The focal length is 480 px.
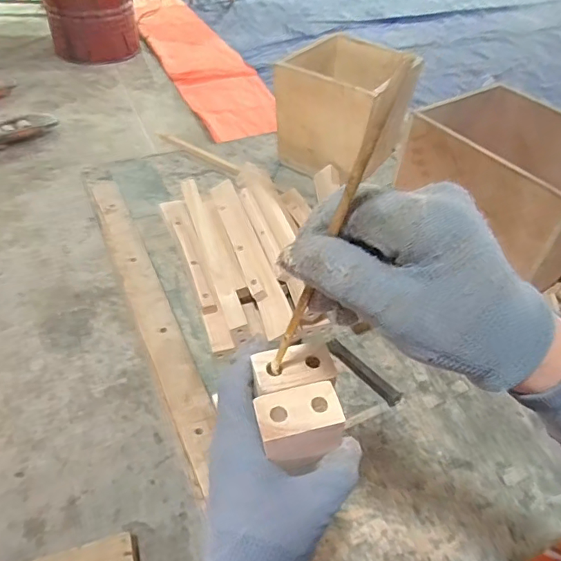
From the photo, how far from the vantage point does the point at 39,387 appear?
5.125 ft

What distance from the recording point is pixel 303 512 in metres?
0.270

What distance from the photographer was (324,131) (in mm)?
1041

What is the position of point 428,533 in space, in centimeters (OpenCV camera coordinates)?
(17.9, 30.6, 58.6)

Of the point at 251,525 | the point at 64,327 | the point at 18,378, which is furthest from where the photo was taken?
the point at 64,327

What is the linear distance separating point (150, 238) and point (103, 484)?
32.43 inches

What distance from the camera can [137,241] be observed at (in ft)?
2.888

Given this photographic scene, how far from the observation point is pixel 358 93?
925 millimetres

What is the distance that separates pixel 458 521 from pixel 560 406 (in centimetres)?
46.3

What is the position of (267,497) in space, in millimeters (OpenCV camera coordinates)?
(-7, 119, 267)

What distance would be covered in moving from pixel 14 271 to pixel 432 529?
1925 mm

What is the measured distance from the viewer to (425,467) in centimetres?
64.6

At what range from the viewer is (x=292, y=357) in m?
0.295

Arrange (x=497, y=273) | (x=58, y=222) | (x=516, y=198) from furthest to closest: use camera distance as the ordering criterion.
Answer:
(x=58, y=222)
(x=516, y=198)
(x=497, y=273)

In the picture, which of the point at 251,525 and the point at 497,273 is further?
the point at 251,525

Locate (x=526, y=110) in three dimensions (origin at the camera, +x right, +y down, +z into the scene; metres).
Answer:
(0.490, -0.340, 0.967)

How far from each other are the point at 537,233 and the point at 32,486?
1.393 meters

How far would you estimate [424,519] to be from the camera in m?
0.597

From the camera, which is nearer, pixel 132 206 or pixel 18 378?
pixel 132 206

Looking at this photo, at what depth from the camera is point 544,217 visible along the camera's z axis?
2.359ft

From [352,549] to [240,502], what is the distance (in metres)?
0.376

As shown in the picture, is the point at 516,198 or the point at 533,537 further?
the point at 516,198

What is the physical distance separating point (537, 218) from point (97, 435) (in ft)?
4.367
